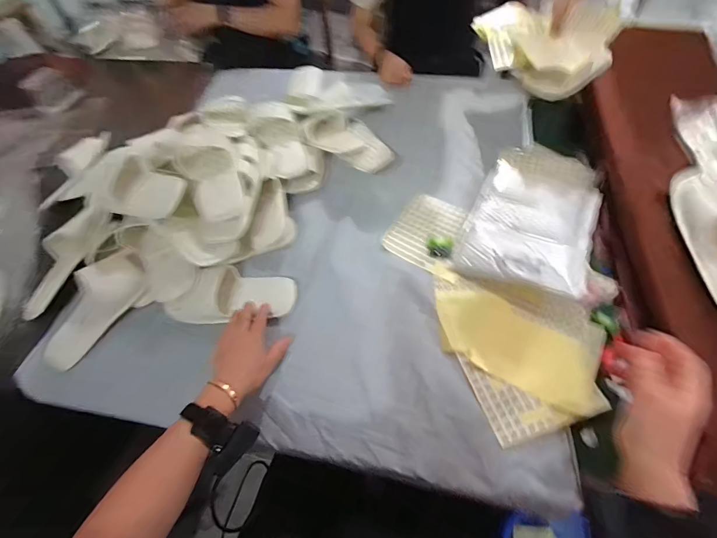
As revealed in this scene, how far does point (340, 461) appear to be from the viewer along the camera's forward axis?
1.635ft

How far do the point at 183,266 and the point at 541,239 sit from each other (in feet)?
2.144

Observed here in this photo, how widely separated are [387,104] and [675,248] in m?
0.710

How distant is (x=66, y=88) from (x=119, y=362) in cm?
88.1

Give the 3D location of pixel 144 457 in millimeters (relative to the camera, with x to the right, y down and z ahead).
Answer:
(-252, 222, 416)

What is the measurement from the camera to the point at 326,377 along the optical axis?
558mm

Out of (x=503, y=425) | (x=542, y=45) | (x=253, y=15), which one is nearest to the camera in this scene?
(x=503, y=425)

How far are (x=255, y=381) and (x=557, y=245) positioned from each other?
559 millimetres

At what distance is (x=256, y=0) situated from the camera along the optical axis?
112.8cm

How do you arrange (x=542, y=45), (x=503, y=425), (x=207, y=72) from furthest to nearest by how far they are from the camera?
1. (x=207, y=72)
2. (x=542, y=45)
3. (x=503, y=425)

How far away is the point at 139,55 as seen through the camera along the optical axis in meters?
1.218

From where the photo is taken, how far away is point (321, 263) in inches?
26.06

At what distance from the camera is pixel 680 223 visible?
1.744ft

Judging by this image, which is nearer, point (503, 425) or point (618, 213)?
point (503, 425)

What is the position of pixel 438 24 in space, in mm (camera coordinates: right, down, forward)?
(279, -857, 1242)

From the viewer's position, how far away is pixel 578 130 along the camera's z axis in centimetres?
80.1

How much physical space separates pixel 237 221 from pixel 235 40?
1305 millimetres

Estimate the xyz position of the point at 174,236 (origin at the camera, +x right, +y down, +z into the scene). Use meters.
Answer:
(-0.329, -0.058, 0.634)

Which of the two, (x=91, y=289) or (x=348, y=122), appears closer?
(x=91, y=289)

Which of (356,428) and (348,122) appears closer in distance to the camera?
(356,428)

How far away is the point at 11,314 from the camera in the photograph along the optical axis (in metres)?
0.633

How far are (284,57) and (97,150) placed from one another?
2.371 ft

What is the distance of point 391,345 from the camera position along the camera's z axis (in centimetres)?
58.1
